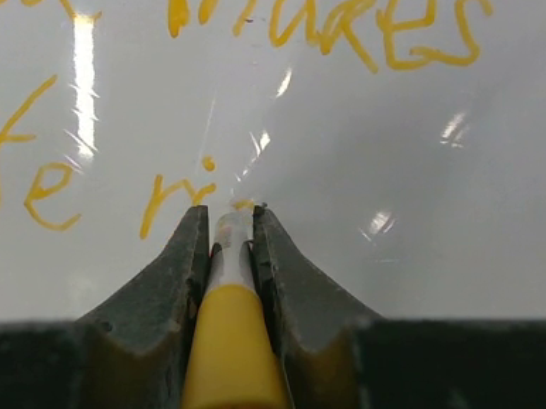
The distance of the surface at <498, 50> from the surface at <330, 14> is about 6 centimetres.
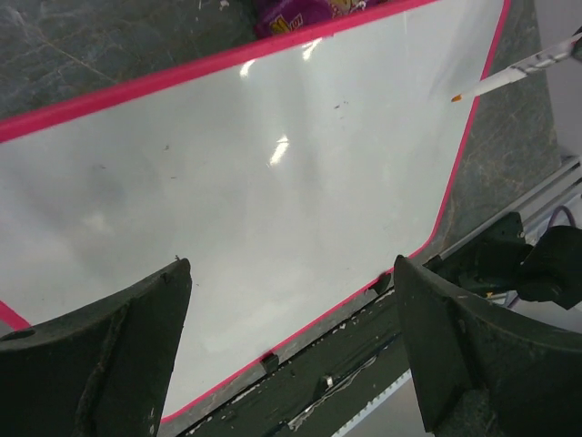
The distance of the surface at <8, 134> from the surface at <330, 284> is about 27 centimetres.
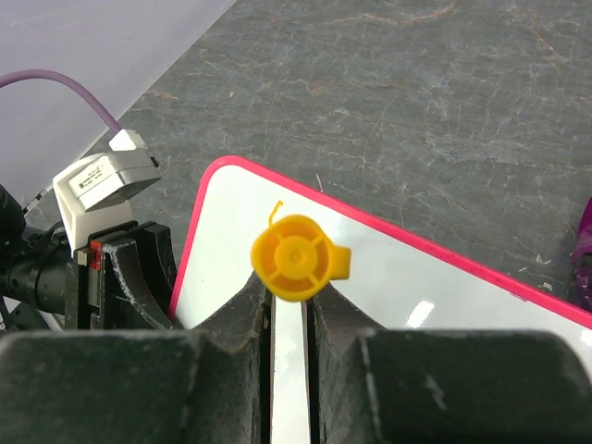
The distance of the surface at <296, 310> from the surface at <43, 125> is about 58 centimetres.
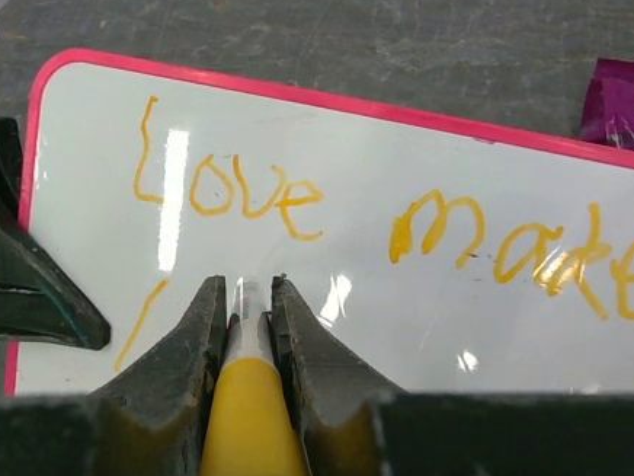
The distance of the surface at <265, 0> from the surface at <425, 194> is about 39 centimetres.
